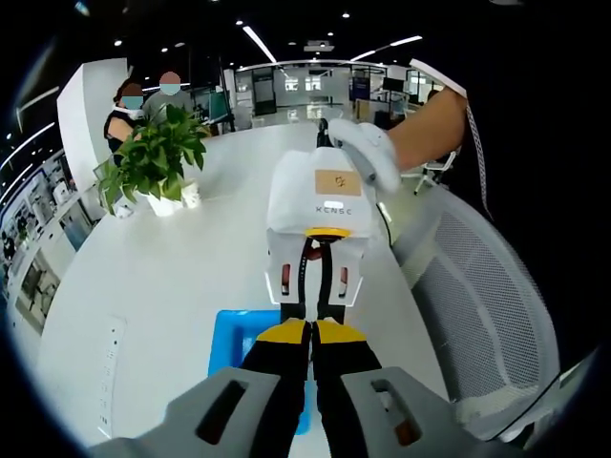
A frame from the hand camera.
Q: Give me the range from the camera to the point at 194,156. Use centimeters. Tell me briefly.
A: The depth is 48.2 cm.
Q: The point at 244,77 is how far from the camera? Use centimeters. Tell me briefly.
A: The point at 244,77 sits about 427.5 cm away.
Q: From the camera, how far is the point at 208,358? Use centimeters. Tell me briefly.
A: About 23.3 cm.
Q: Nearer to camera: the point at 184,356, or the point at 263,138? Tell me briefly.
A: Pretty sure it's the point at 184,356.
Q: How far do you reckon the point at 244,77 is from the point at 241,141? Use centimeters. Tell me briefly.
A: approx 503.8 cm
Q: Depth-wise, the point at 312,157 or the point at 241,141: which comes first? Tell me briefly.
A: The point at 312,157 is closer to the camera.
